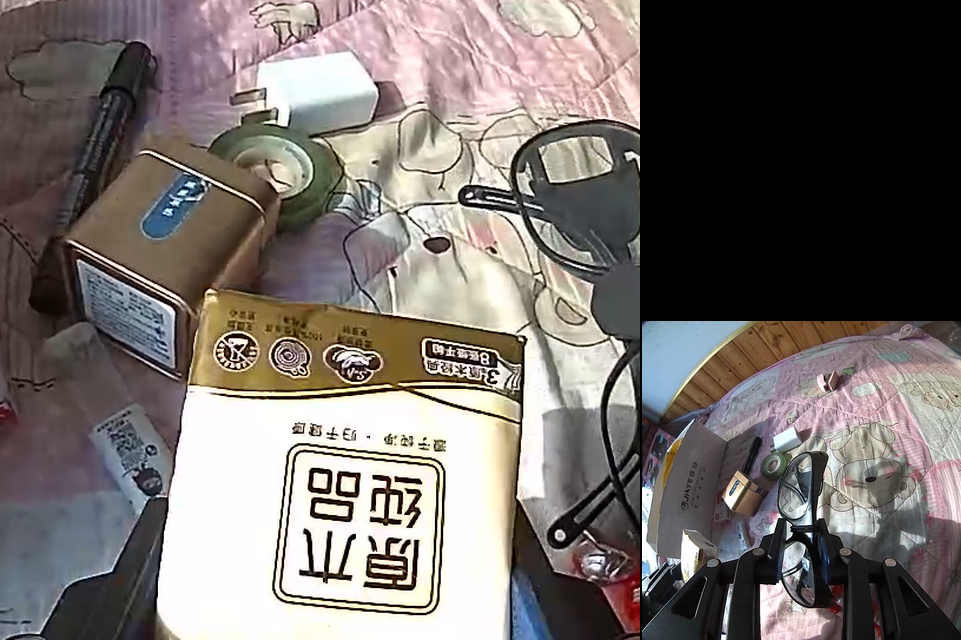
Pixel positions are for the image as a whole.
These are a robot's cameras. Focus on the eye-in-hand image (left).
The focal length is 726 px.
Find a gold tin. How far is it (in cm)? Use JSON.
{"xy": [163, 261], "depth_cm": 19.4}
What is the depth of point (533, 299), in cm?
26.9
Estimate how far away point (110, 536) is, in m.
0.195
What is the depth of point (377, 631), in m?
0.089
